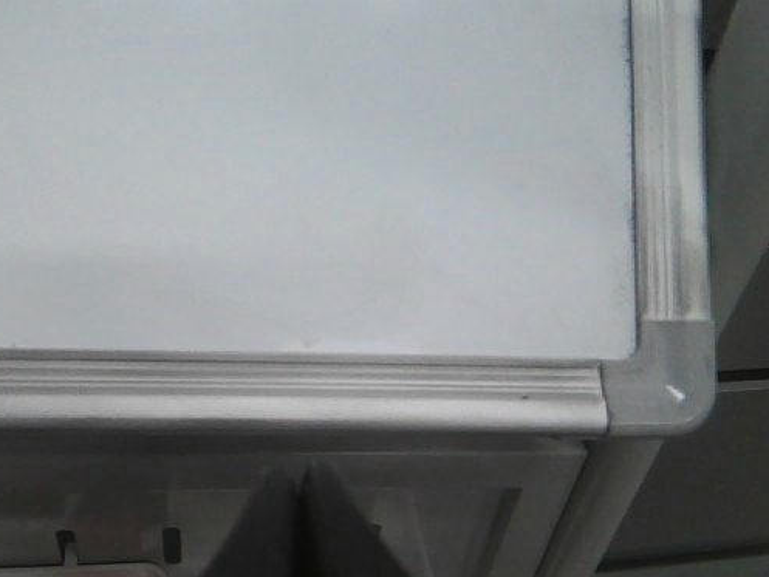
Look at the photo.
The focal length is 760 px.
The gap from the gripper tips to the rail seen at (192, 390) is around 8.4 centimetres.
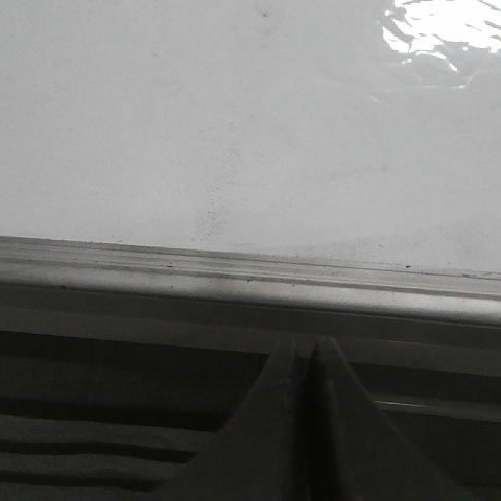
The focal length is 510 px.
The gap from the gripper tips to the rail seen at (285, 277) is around 8.8 centimetres.
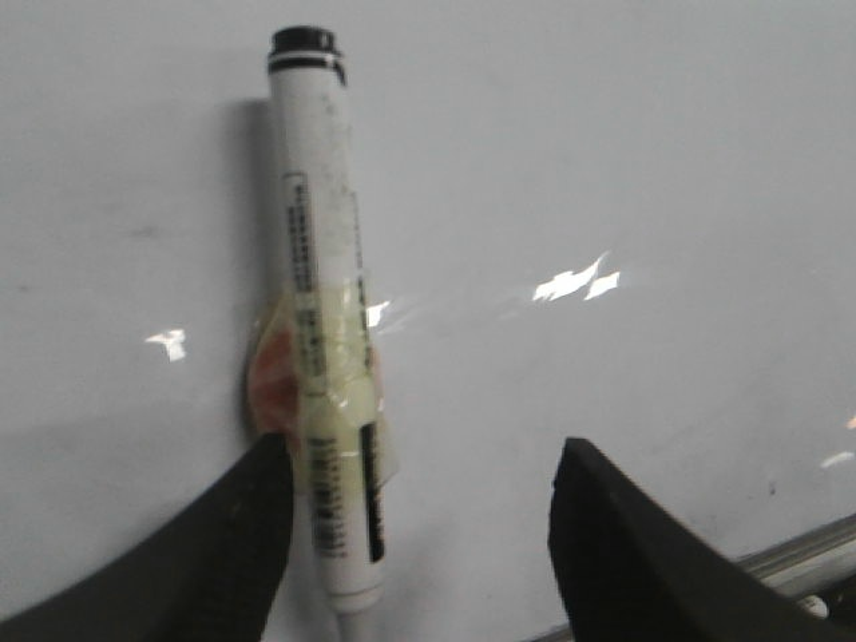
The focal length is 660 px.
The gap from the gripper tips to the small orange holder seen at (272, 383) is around 3.7 centimetres.
